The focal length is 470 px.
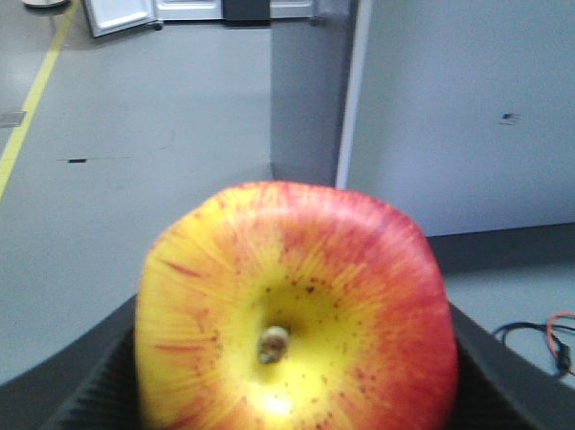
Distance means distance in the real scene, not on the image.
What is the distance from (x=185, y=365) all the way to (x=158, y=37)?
2.799 meters

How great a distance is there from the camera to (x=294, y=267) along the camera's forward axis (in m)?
0.095

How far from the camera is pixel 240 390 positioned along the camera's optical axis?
0.089 m

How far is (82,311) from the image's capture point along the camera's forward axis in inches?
52.43

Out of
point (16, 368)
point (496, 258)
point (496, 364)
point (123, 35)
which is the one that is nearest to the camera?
point (496, 364)

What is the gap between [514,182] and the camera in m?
1.473

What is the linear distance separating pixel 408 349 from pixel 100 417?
5.6 cm

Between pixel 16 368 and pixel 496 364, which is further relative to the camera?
pixel 16 368

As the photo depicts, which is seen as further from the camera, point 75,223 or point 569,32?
point 75,223

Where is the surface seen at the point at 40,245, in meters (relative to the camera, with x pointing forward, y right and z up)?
(1.501, -0.773, -0.094)

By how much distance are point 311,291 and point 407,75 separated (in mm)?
1139

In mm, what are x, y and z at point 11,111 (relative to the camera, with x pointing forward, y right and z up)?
(2040, -1178, 446)

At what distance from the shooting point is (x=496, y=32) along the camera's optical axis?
43.61 inches

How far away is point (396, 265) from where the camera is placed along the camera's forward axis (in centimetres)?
9.5

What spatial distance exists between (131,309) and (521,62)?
51.11 inches

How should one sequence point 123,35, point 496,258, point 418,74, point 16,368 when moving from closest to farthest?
point 418,74 → point 16,368 → point 496,258 → point 123,35

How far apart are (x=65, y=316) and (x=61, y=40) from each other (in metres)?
1.834

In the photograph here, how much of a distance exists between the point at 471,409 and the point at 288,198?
0.053 meters

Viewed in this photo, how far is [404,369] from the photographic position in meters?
0.090

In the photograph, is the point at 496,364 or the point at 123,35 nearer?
the point at 496,364

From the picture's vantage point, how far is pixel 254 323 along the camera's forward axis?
0.309ft

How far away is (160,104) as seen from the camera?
6.925ft

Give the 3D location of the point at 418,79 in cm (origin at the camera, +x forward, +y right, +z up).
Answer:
(115.2, 32.1, 33.2)
